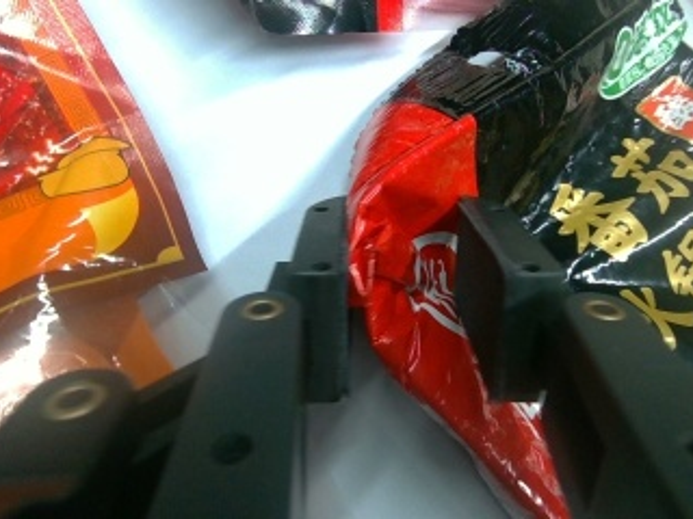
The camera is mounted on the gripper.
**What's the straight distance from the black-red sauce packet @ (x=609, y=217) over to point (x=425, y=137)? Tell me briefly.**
About 2.3 inches apart.

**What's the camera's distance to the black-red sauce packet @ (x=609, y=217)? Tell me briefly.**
Approximately 4.4 inches.

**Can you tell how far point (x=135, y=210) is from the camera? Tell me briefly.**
That's 3.6 inches.

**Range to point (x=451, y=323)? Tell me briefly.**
3.4 inches or so.

